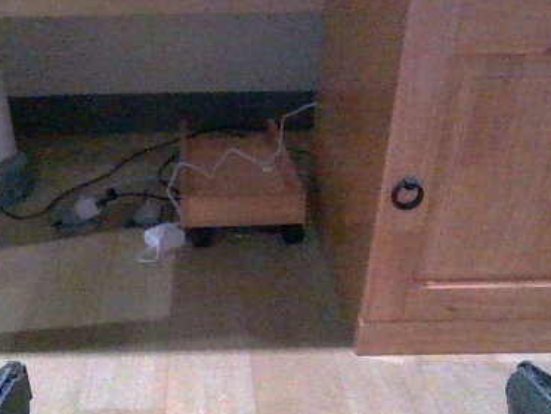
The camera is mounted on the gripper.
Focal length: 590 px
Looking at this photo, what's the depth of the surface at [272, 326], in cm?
100.3
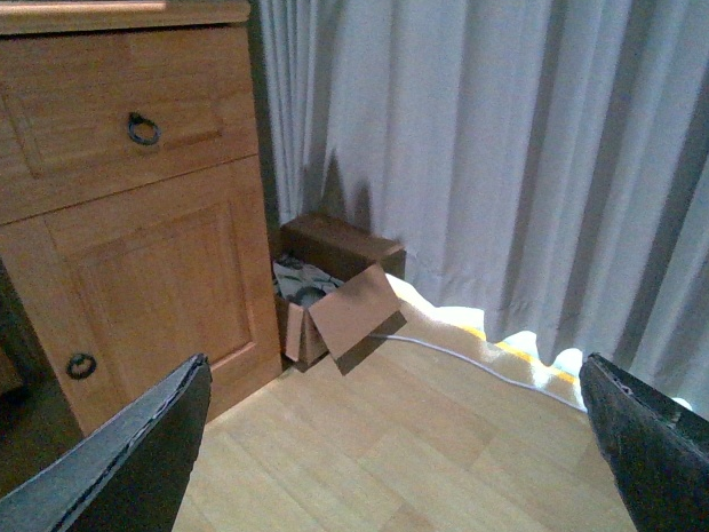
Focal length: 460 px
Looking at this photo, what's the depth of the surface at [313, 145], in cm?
119.9
